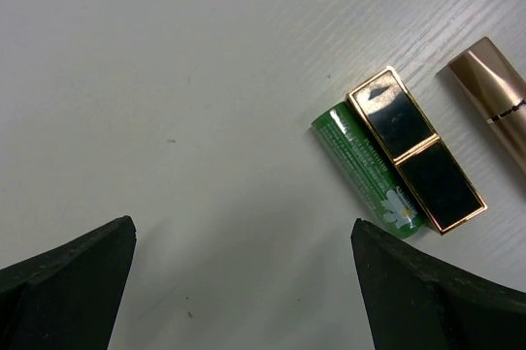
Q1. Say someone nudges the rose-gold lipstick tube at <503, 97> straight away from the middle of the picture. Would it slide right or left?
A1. Right.

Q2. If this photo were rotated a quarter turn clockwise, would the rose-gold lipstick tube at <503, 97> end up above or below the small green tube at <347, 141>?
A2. Below.

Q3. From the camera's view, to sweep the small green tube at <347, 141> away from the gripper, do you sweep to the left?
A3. No.

